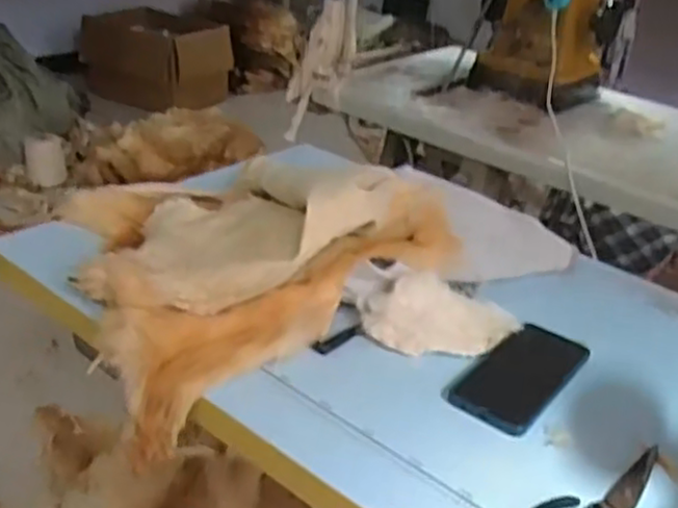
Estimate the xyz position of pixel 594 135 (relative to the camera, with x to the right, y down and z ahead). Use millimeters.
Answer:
(449, -206, 1313)

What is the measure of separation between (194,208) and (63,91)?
82.07 inches

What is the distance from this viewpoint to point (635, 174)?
127.3 centimetres

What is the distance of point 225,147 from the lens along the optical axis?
2337mm

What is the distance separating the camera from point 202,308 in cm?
69.9

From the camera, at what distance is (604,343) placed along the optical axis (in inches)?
29.97

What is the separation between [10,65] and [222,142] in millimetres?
839

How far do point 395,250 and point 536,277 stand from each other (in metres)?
0.197

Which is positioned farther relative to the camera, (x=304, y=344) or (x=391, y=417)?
(x=304, y=344)

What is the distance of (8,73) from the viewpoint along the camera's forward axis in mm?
2524

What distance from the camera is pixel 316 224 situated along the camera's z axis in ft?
2.247

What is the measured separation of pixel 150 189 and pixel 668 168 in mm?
869

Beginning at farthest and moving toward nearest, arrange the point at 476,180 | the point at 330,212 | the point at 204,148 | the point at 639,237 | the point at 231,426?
1. the point at 204,148
2. the point at 639,237
3. the point at 476,180
4. the point at 330,212
5. the point at 231,426

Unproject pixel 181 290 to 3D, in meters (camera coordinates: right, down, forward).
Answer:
(-0.145, 0.035, 0.694)

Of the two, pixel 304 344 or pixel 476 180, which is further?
pixel 476 180

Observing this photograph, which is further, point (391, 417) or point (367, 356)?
point (367, 356)

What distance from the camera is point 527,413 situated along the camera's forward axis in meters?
0.654

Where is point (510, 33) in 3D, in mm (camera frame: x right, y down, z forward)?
(320, -409, 1413)

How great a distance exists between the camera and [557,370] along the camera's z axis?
27.90 inches

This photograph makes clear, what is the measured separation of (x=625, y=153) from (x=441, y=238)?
0.645 m

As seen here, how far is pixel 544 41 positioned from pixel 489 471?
100.1 cm

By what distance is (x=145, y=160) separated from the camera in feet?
7.469

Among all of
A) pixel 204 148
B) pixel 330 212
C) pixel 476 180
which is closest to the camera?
pixel 330 212
